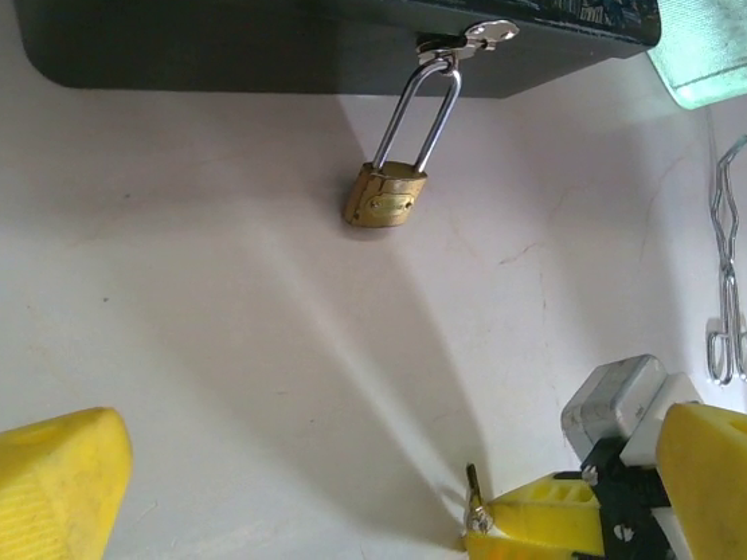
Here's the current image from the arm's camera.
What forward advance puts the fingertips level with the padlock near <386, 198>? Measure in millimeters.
approximately 127 millimeters

